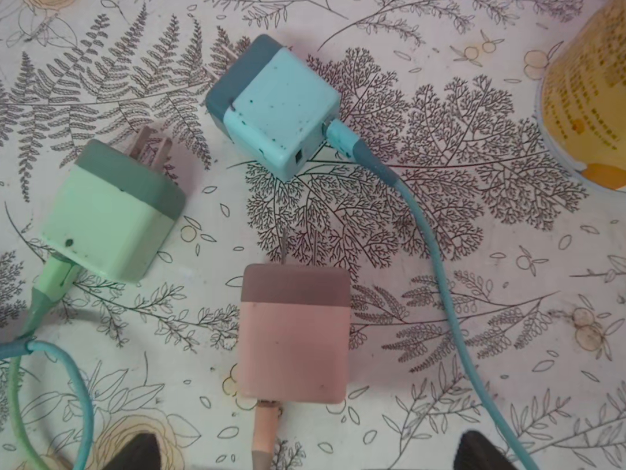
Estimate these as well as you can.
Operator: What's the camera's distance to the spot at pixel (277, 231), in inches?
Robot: 7.0in.
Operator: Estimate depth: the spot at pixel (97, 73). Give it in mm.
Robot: 198mm.
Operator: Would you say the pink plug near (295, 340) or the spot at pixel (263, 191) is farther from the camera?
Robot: The spot at pixel (263, 191).
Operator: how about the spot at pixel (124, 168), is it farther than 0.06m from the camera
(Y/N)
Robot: Y.
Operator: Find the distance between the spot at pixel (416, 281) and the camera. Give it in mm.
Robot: 169mm.
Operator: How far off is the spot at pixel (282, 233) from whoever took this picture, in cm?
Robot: 17.6cm.
